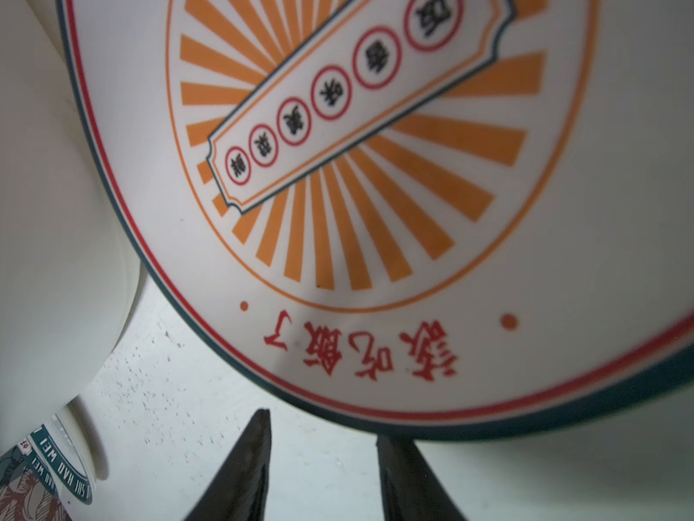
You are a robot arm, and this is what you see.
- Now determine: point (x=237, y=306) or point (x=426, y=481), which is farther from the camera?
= point (x=237, y=306)
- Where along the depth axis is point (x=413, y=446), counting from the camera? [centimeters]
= 7.9
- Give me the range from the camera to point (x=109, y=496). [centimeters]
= 32.3
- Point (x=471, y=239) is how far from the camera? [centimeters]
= 7.6
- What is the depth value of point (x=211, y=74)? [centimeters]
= 8.5
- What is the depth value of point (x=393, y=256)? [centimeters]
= 7.9
